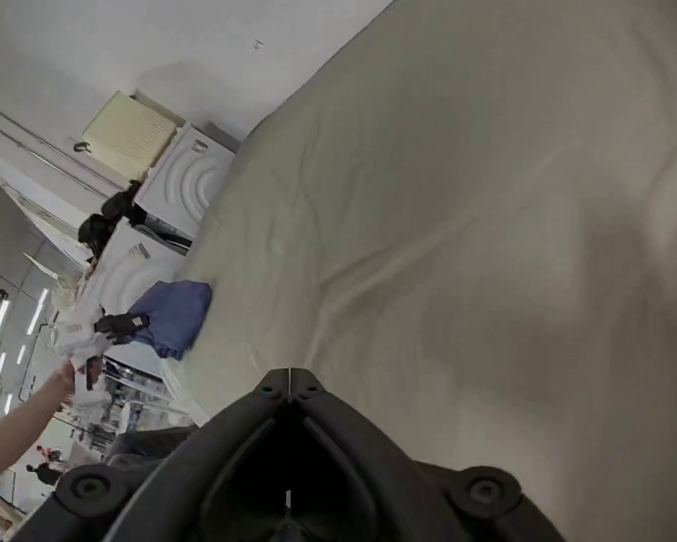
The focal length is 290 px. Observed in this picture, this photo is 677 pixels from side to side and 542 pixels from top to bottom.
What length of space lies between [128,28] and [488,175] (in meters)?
1.65

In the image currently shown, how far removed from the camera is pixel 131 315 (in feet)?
1.67

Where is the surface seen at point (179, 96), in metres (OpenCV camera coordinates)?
(-0.846, -0.955, 1.204)

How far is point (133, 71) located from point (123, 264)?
1.10 meters

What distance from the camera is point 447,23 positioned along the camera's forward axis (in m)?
0.32

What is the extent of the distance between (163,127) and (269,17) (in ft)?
2.91

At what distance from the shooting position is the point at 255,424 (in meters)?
0.07

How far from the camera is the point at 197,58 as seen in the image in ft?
3.23

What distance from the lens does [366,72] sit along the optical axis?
46.9 cm

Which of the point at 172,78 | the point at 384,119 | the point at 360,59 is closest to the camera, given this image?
the point at 384,119

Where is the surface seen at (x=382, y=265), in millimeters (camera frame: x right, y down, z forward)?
(36, -4, 232)

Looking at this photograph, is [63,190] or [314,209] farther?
[63,190]

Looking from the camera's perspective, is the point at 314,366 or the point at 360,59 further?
the point at 360,59

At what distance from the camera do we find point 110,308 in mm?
916

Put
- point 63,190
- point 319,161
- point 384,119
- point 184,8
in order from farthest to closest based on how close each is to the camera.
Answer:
point 63,190
point 184,8
point 319,161
point 384,119

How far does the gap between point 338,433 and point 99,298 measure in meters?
1.26

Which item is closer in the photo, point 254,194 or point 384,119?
point 384,119

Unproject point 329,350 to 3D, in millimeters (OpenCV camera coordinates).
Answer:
(-6, 67, 237)

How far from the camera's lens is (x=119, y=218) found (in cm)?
101.9

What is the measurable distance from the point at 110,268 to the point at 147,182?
43.7 centimetres

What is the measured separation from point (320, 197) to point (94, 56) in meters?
1.79

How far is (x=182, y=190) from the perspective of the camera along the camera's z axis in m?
1.19

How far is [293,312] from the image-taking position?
0.30m
